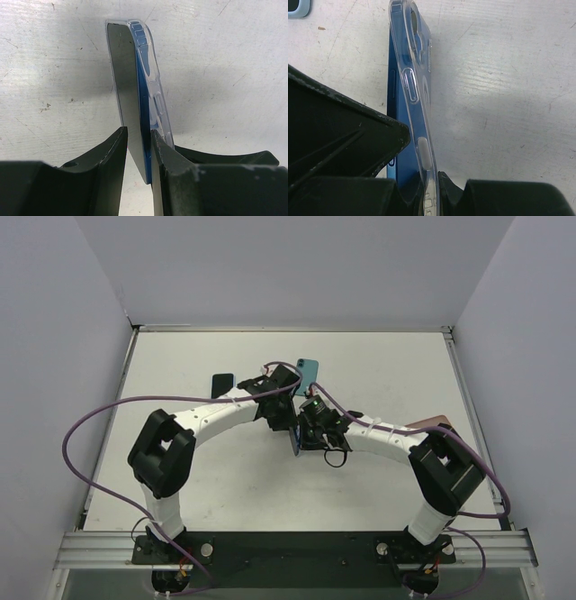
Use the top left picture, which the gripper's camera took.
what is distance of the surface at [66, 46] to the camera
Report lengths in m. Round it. It's 0.16 m away.
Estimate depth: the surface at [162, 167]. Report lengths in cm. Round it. 7 cm, roughly.
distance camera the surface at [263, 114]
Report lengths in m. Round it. That's 0.29 m.
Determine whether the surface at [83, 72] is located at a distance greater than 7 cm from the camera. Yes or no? Yes
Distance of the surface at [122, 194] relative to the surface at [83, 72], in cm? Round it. Estimated: 20 cm.
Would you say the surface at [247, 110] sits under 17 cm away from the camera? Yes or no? No
